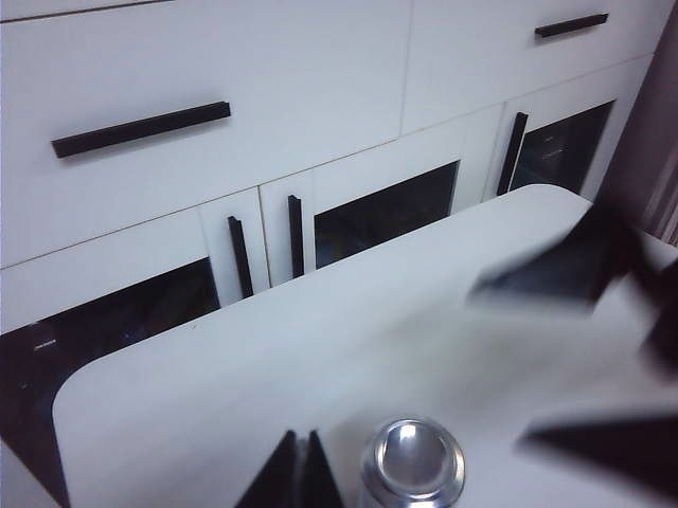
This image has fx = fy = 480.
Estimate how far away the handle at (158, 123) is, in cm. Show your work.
Real size: about 14.5 cm
Edge pixels: (54, 149), (229, 107)
Size in pixels = sqrt((229 - 54)^2 + (149 - 107)^2) = 180 px
Distance = focal length * real size / size in pixels = 480 * 14.5 / 180 = 38.7 cm
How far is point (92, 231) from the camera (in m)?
0.421
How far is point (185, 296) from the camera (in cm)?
52.7
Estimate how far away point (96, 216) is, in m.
0.417
